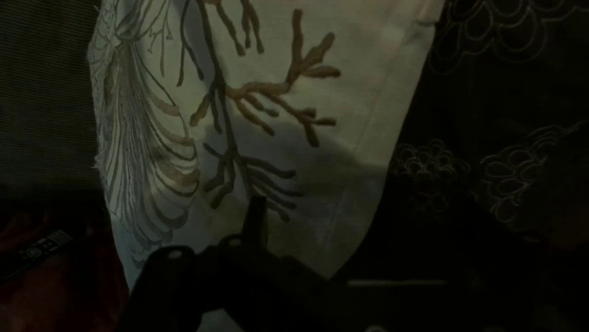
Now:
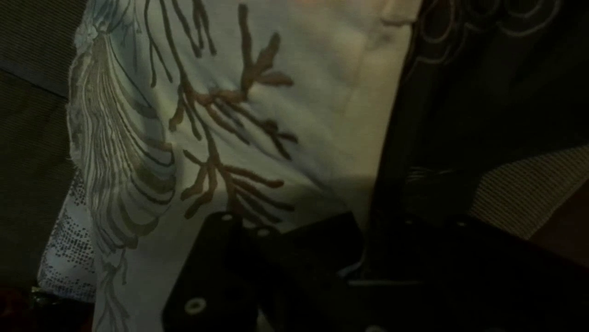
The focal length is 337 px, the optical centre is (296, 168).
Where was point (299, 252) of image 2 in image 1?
on the gripper
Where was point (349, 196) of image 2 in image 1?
moved
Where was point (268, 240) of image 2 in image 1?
on the gripper
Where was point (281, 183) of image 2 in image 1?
moved
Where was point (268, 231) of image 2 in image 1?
on the gripper
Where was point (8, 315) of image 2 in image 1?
[91, 233]
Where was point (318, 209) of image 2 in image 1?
moved
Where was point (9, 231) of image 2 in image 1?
[66, 143]
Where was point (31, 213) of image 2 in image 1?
[80, 118]
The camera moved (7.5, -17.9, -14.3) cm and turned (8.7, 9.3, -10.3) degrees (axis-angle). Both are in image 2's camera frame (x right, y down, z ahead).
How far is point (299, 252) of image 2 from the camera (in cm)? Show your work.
Same point in image 1: it moves with the camera, so can't triangulate
Estimated depth ≈ 10.6 cm
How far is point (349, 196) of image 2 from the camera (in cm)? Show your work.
Same point in image 1: it moved, so can't triangulate
Estimated depth ≈ 13.1 cm
